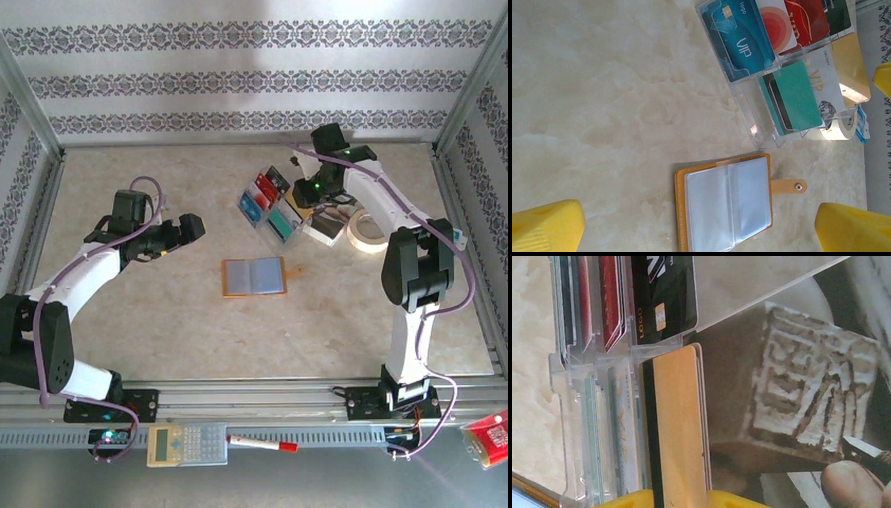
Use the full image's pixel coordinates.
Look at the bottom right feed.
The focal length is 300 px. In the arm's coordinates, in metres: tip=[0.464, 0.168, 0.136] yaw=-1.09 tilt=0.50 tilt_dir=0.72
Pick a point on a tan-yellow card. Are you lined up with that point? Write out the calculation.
Tan-yellow card: pixel (682, 436)
Where the gripper would land: (685, 492)
Offset right in the image: about -0.002 m
Offset up in the image: about 0.020 m
Image right, in the arm's axes = (cos(yaw), sin(yaw)) = (cos(-1.09), sin(-1.09)) = (0.462, -0.887)
Image up, in the arm's axes = (-sin(yaw), cos(yaw)) = (0.887, 0.462)
Move = offset right * image right + offset up * image up = -0.002 * (0.462, -0.887) + 0.020 * (0.887, 0.462) = (0.017, 0.011) m
Goal = tip + move = (0.464, 0.168) + (0.017, 0.011) = (0.481, 0.179) m
Length of the move = sqrt(0.017^2 + 0.011^2) = 0.02025 m
Lined up (within 0.02 m)? 0.02025 >= 0.02, so no
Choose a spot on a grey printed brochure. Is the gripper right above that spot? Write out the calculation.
Grey printed brochure: pixel (798, 399)
Where the gripper would land: (685, 492)
Offset right in the image: about 0.059 m
Offset up in the image: about 0.035 m
Image right, in the arm's axes = (cos(yaw), sin(yaw)) = (cos(-1.09), sin(-1.09)) = (0.462, -0.887)
Image up, in the arm's axes = (-sin(yaw), cos(yaw)) = (0.887, 0.462)
Move = offset right * image right + offset up * image up = 0.059 * (0.462, -0.887) + 0.035 * (0.887, 0.462) = (0.058, -0.036) m
Goal = tip + move = (0.464, 0.168) + (0.058, -0.036) = (0.522, 0.132) m
Length of the move = sqrt(0.058^2 + (-0.036)^2) = 0.068 m
Lined up (within 0.02 m)? 0.068 >= 0.02, so no
